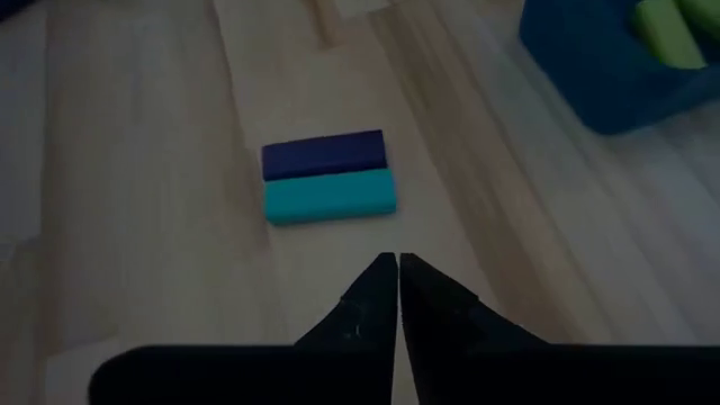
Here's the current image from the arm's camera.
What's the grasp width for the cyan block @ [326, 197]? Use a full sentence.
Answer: The width across the cyan block @ [326, 197] works out to 0.026 m.
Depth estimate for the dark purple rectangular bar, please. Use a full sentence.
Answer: Along the camera's viewing axis, the dark purple rectangular bar is 0.224 m out.
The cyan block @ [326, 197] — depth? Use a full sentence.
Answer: The cyan block @ [326, 197] has a depth from the camera of 0.215 m.
